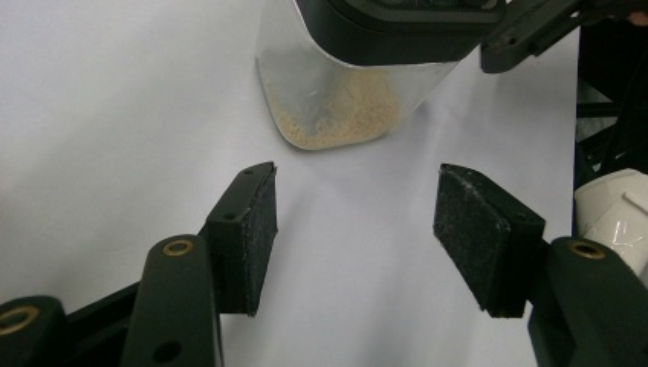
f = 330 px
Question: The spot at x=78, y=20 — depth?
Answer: 162 mm

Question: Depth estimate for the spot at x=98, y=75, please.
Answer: 154 mm

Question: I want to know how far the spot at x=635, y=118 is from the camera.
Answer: 1091 mm

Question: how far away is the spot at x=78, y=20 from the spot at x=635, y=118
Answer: 1485 mm

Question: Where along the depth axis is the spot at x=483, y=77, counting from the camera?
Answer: 242 mm

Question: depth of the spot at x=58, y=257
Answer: 122 mm

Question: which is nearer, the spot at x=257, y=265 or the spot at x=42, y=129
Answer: the spot at x=257, y=265

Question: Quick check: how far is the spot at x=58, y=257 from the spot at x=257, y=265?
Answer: 92 mm

